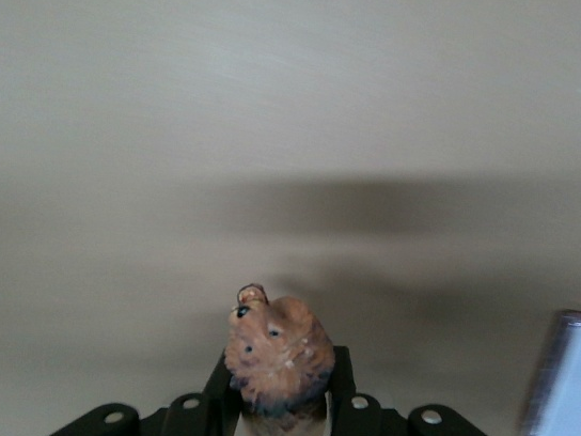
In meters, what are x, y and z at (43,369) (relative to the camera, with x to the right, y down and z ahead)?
(-0.146, 0.090, 0.252)

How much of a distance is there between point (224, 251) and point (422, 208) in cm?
10.8

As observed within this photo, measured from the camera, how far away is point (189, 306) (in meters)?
0.236

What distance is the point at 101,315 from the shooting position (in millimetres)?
241

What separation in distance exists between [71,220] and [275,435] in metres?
0.166

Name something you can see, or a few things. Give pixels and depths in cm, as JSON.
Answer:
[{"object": "lion statue", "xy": [278, 356], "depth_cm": 12.4}]

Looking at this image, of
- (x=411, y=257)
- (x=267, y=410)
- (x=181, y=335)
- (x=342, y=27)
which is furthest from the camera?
(x=181, y=335)

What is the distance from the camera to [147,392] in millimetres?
250

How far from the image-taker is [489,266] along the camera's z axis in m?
0.217

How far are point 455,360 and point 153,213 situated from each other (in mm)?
187

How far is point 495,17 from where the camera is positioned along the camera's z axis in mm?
191

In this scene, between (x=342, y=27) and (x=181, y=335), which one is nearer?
(x=342, y=27)

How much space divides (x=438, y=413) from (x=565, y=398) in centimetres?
16.9

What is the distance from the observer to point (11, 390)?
0.257 meters

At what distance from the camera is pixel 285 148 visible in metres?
0.212

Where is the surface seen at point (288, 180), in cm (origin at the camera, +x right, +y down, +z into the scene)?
(-0.1, -2.0, 21.6)

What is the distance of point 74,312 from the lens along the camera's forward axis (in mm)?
242

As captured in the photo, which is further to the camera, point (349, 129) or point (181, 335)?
point (181, 335)
